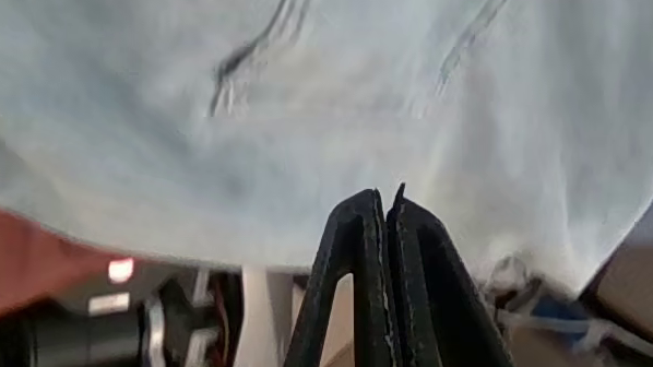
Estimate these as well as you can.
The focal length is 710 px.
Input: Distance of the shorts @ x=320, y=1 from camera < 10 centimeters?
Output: nope
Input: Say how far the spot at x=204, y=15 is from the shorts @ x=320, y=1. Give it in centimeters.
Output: 3.6 centimeters
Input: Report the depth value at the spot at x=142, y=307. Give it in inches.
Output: 32.3 inches
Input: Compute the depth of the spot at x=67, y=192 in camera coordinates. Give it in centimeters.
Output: 20.0 centimeters
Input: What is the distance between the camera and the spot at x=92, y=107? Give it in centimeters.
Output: 19.3 centimeters
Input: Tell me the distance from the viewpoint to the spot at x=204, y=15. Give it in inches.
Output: 7.7 inches
